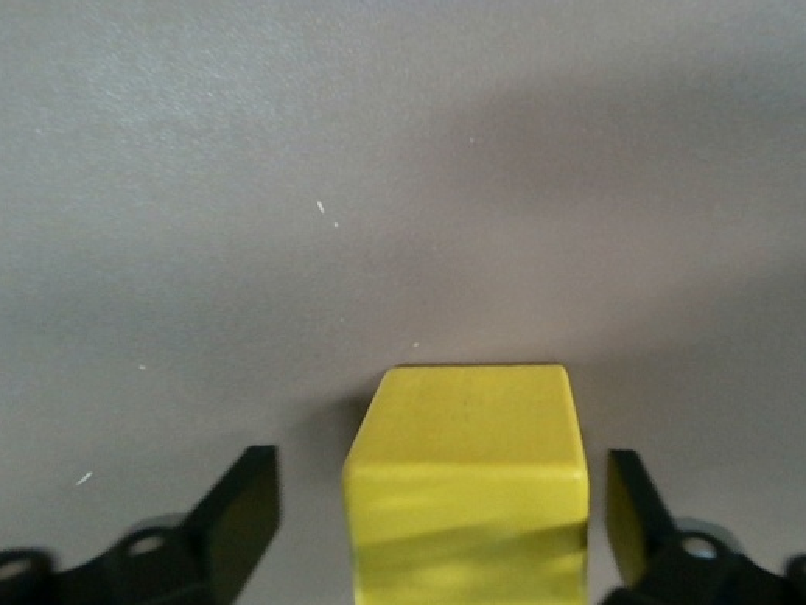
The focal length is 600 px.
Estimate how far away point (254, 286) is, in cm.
16.5
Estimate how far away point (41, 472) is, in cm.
18.1
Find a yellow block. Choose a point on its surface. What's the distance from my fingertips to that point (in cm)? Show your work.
Where the fingertips would meet: at (448, 468), depth ≈ 16.4 cm
Yellow block: at (464, 479), depth ≈ 12.3 cm
Ahead = object depth − fingertip depth = 12.3 − 16.4 = -4.1 cm
Right of the fingertips ≈ 0.6 cm
Down from the fingertips ≈ -1.3 cm
Straight-line distance = √(ahead² + right² + down²) = √((-4.1)² + 0.6² + (-1.3)²) = 4.3 cm
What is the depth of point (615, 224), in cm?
15.8
